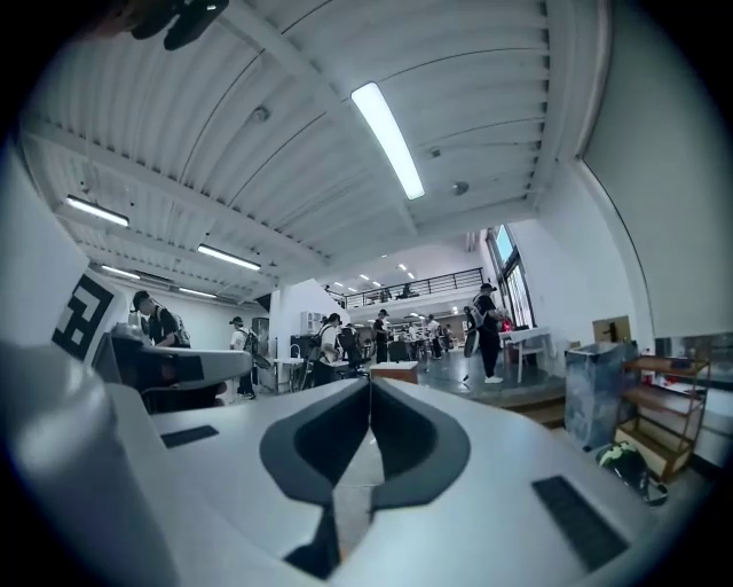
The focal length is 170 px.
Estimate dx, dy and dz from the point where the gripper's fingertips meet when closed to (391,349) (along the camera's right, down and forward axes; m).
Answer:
(0.426, 1.056, 3.310)

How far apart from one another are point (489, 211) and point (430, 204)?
92.8 centimetres

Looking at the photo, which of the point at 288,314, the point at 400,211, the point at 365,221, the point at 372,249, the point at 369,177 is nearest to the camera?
the point at 369,177

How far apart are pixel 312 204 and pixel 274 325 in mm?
3209

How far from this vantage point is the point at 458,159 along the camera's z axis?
4.792 feet

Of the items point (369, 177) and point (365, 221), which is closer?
point (369, 177)

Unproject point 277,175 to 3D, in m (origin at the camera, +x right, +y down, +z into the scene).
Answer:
(-0.997, -1.276, 1.521)

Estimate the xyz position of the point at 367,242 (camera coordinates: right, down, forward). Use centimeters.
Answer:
(-6.0, -92.3, 299.8)

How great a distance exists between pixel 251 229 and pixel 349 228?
1.458m

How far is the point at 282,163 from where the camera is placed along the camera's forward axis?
139.0 cm

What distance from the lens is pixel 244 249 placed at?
9.021 ft

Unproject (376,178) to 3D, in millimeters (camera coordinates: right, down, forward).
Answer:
(64, -1302, 1729)

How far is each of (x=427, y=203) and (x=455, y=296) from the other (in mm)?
2865

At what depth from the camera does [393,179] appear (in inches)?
65.78

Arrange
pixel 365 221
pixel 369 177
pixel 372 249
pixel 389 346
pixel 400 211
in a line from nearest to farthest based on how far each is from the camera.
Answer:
1. pixel 369 177
2. pixel 400 211
3. pixel 365 221
4. pixel 372 249
5. pixel 389 346

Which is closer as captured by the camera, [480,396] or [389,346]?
[480,396]

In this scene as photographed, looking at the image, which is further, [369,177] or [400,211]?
[400,211]

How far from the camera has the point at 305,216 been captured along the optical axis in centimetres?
220.6

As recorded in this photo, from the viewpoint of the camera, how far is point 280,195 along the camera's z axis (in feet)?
5.864

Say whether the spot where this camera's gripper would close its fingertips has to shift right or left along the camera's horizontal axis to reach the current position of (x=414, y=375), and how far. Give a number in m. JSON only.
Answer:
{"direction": "right", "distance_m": 0.584}

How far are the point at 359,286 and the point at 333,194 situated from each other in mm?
3213

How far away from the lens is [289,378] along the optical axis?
3407 millimetres

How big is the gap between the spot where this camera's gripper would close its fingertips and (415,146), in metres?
1.984

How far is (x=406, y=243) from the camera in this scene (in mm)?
2698

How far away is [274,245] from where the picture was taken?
9.236 ft

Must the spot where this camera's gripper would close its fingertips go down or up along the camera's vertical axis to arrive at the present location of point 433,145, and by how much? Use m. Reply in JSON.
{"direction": "up", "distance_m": 1.509}

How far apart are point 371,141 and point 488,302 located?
247.5 centimetres
